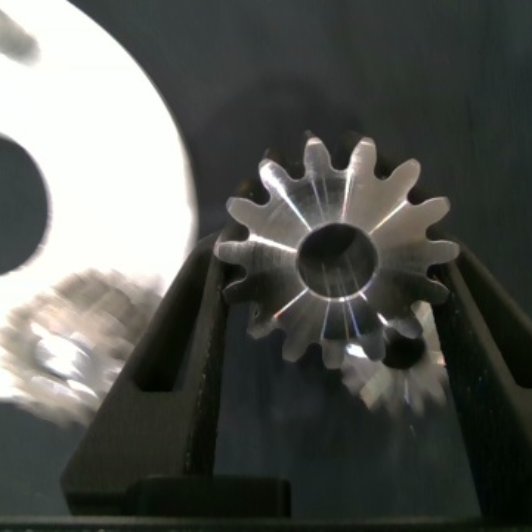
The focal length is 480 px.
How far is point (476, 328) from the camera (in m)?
0.087
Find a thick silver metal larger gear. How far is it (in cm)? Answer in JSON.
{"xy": [331, 226], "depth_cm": 9.8}
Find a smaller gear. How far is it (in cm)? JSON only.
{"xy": [398, 383], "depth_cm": 15.6}
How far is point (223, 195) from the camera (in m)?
0.162
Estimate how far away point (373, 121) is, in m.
0.157
